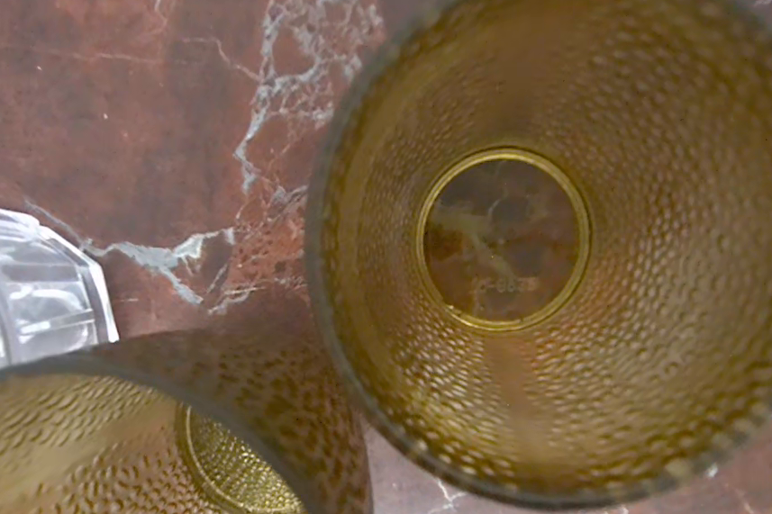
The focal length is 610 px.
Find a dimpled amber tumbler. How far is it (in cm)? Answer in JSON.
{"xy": [577, 218], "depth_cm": 15.9}
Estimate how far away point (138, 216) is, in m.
0.179
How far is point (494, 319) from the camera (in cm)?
16.6
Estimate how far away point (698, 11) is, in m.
0.086
